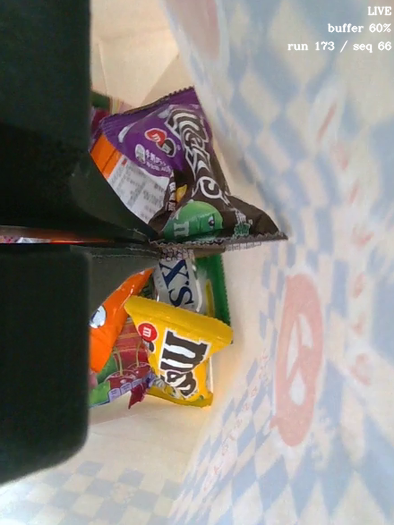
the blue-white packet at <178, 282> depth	0.221 metres
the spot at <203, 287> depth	0.220 metres
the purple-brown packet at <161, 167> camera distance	0.166 metres
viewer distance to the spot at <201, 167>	0.153 metres
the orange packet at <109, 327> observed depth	0.223 metres
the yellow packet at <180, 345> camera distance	0.204 metres
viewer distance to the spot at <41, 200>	0.049 metres
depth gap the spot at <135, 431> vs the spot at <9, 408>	0.212 metres
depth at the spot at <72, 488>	0.196 metres
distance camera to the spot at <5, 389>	0.029 metres
